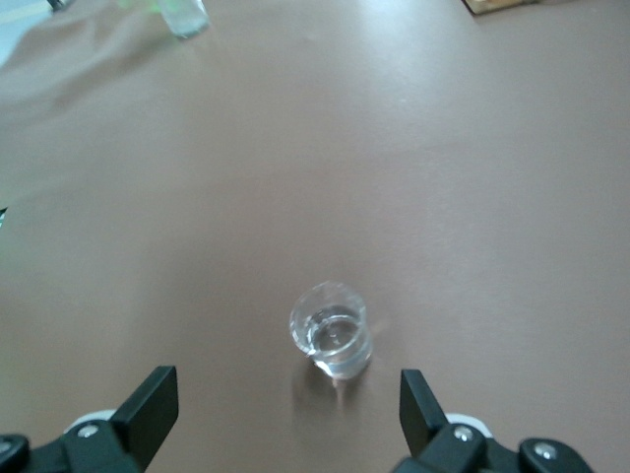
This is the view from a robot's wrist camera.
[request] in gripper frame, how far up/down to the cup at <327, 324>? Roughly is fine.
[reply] Down: 2 cm.
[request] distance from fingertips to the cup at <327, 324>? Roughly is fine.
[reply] 13 cm.
